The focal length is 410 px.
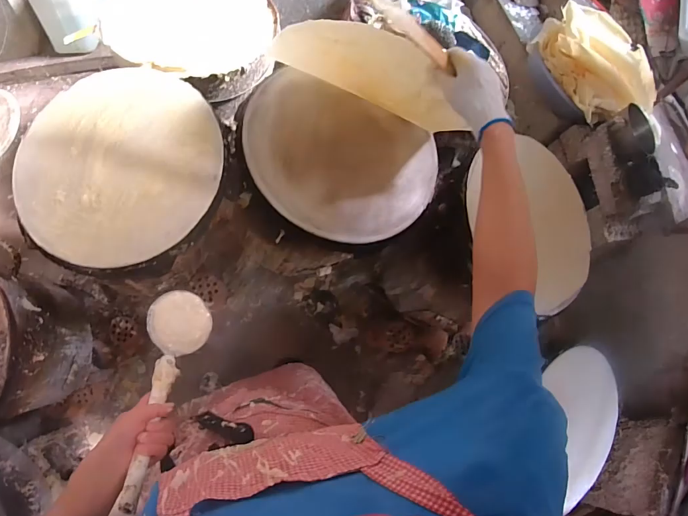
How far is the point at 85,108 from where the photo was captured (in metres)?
0.593

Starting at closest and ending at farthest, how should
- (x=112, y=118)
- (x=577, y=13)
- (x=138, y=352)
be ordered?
(x=112, y=118) < (x=577, y=13) < (x=138, y=352)

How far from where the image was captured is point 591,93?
97.8 cm

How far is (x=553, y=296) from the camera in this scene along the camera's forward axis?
0.807 meters

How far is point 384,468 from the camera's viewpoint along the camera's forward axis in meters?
0.294

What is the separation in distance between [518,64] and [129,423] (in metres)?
1.554

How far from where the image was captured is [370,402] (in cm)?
146.2

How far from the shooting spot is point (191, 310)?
56.5 cm

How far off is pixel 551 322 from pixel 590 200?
49.3cm

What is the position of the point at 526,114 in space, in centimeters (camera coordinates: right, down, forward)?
(70.8, -49.0, 133.7)

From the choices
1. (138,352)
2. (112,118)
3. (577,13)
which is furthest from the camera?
(138,352)

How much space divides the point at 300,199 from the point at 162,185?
0.232 m

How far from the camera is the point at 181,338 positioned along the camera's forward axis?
0.552 metres

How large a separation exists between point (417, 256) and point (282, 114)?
493mm

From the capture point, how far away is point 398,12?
0.433 metres

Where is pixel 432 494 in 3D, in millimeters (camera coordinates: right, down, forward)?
(73, 163, 248)

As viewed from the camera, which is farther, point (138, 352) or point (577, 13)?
point (138, 352)

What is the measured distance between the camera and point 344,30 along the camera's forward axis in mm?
499

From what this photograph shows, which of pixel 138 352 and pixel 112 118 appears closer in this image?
pixel 112 118

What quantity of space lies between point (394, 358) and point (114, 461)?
3.803 ft

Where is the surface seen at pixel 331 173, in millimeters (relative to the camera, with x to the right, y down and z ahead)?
(-20, -143, 691)

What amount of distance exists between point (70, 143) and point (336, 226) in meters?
0.496
